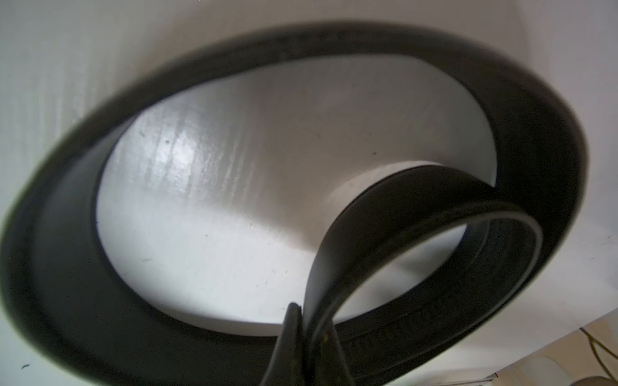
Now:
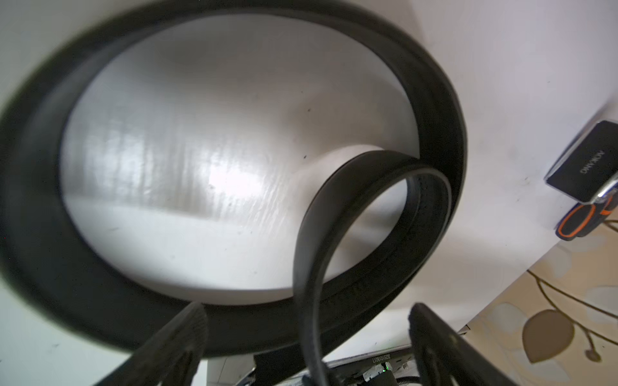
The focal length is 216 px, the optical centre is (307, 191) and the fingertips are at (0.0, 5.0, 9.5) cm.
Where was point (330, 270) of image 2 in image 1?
[343, 311]
